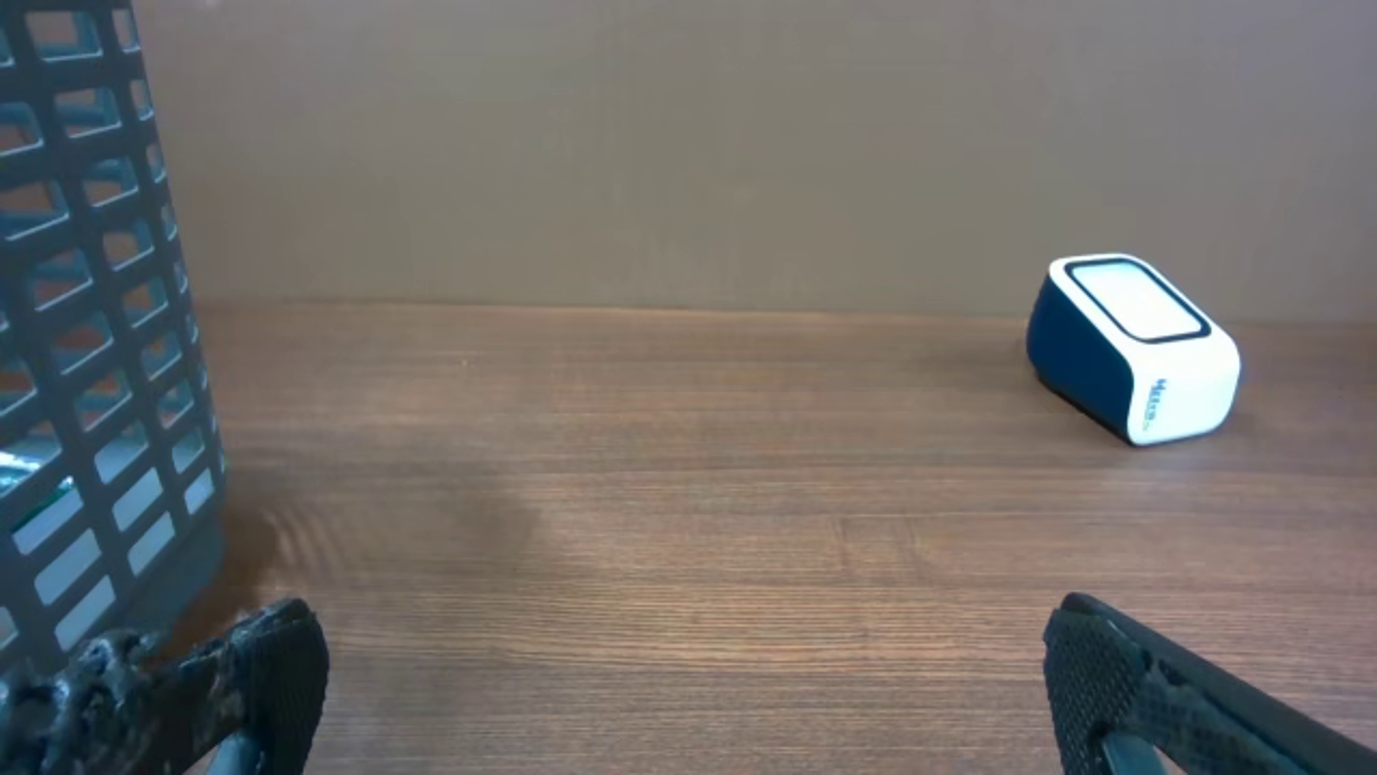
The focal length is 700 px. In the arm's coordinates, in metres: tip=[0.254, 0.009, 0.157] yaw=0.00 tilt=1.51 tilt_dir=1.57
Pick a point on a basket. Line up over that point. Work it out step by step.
Basket: at (112, 459)
Where the gripper would land: below the picture
Offset right in the picture ≈ -0.208 m
Offset up in the picture ≈ 0.138 m
Picture right, in the arm's axes = (cos(yaw), sin(yaw)) = (cos(0.00), sin(0.00)) = (1.000, 0.000)
Picture up, in the arm's axes = (-sin(yaw), cos(yaw)) = (0.000, 1.000)
Move = offset right × picture right + offset up × picture up = -0.208 × (1.000, 0.000) + 0.138 × (0.000, 1.000) = (-0.208, 0.138) m
Goal = tip + move = (0.254, 0.009) + (-0.208, 0.138) = (0.046, 0.147) m
Distance to move = √((-0.208)² + 0.138²) = 0.250 m
Lined up before the move (within 0.02 m)? 0.250 ≥ 0.02, so no
